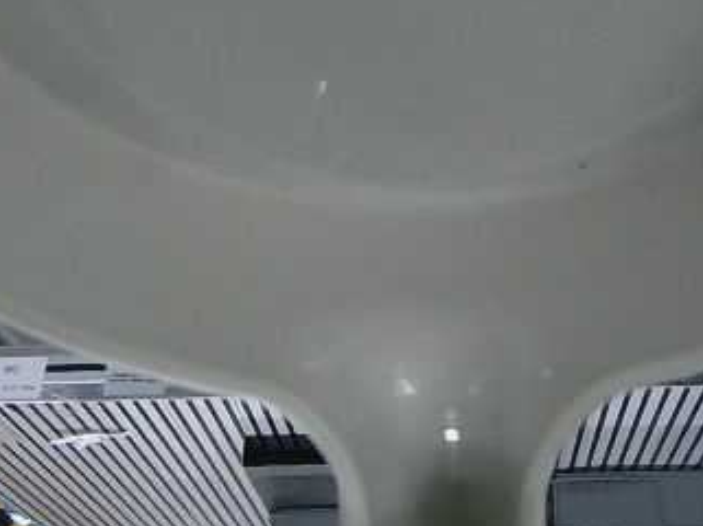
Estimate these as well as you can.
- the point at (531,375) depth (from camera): 6.1 inches
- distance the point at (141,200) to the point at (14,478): 49.3 inches
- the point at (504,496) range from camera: 5.6 inches
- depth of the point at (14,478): 52.6 inches
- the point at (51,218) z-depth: 6.7 inches
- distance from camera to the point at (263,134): 7.7 inches
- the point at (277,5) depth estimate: 7.5 inches
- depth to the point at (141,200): 7.3 inches
